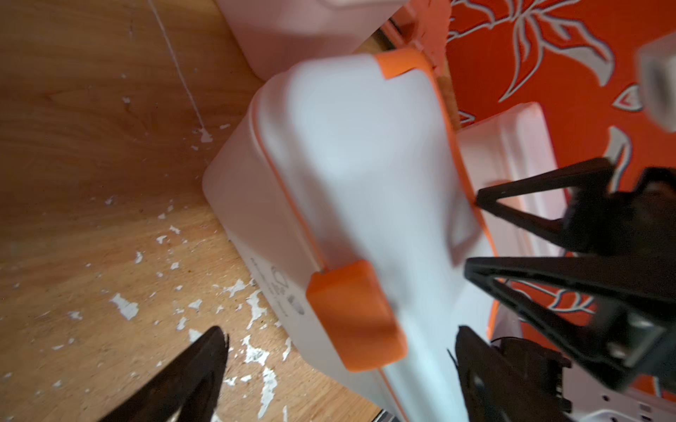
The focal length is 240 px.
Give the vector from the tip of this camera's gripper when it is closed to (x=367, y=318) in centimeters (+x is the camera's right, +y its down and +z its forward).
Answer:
(1.2, 0.2, 2.1)

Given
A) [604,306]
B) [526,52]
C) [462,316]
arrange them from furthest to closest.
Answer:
[526,52] → [462,316] → [604,306]

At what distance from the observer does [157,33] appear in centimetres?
20.5

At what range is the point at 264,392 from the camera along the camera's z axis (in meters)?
0.22

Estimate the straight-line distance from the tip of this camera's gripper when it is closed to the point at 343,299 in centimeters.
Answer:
2.1

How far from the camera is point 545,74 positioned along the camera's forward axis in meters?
0.49

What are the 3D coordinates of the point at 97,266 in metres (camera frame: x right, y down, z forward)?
(-0.171, 0.041, 0.166)

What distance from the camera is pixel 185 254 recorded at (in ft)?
0.65

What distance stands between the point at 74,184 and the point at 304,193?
0.18 metres

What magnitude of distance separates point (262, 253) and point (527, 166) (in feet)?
1.15

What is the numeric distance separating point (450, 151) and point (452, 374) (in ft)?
0.46

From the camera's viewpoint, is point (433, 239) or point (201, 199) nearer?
point (433, 239)

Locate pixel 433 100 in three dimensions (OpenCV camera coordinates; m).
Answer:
(0.066, -0.071, 0.172)

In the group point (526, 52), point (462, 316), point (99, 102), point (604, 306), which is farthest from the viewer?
point (526, 52)

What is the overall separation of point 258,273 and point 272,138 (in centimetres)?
13.8

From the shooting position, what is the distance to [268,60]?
23.1 centimetres

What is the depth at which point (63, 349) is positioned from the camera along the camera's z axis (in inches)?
5.97

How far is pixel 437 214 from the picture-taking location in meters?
0.15

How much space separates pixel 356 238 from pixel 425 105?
4.19 inches

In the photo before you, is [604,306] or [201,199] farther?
[201,199]

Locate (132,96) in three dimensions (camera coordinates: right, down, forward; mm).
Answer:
(-168, -81, 189)

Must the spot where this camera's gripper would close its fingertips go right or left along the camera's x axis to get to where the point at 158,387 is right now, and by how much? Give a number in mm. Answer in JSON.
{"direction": "left", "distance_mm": 50}

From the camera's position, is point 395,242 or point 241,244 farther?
point 241,244

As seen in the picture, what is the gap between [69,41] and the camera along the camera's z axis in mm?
171

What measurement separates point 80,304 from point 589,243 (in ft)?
1.17

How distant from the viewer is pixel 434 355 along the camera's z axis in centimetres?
13.6

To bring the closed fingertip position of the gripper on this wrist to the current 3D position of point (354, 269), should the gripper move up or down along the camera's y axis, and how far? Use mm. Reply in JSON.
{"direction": "up", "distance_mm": 21}
